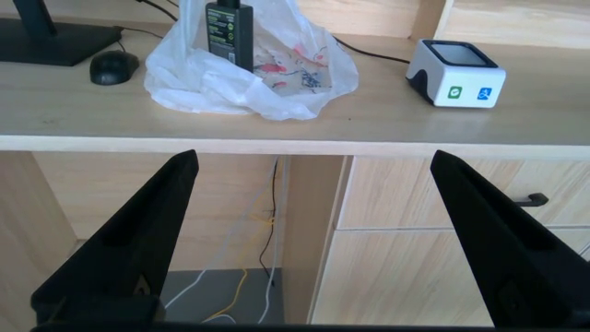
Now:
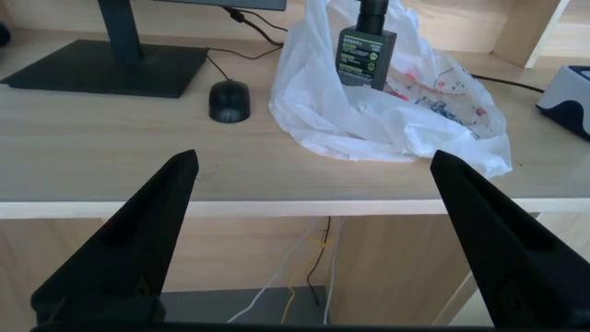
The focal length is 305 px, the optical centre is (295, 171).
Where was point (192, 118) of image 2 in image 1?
[74, 81]
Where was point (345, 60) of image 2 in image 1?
[212, 31]
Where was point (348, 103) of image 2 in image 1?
[186, 62]
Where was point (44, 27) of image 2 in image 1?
out of view
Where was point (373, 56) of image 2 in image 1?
[230, 27]
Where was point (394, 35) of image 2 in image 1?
[249, 8]
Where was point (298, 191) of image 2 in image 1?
[127, 131]
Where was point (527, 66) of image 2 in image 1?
hidden
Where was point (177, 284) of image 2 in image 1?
hidden
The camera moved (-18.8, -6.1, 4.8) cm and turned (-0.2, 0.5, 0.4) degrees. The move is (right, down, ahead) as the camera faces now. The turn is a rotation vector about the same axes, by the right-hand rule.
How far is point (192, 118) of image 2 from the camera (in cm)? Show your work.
Same point in image 1: (74, 81)
Lens distortion: small
Without the rotation = (74, 81) rotated by (0.2, -0.5, -0.4) degrees = (69, 81)
Shift in x = 69 − 192 = -123 px
Pixels from centre = 69 − 295 = -226 px
Depth = (focal length × move right − pixels from centre × move ahead) ÷ shift = (305 × (-18.8) − (-226) × 4.8) ÷ (-123) = (-5734 − (-1084.8)) ÷ (-123) = -4649.2 ÷ (-123) = 37.8 cm
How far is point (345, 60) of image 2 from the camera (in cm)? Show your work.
Same point in image 1: (212, 31)
Lens distortion: small
Without the rotation = (212, 31) rotated by (0.2, -0.5, -0.4) degrees = (208, 30)
Shift in x = 208 − 345 = -137 px
Pixels from centre = 208 − 295 = -87 px
Depth = (focal length × move right − pixels from centre × move ahead) ÷ shift = (305 × (-18.8) − (-87) × 4.8) ÷ (-137) = (-5734 − (-417.6)) ÷ (-137) = -5316.4 ÷ (-137) = 38.8 cm
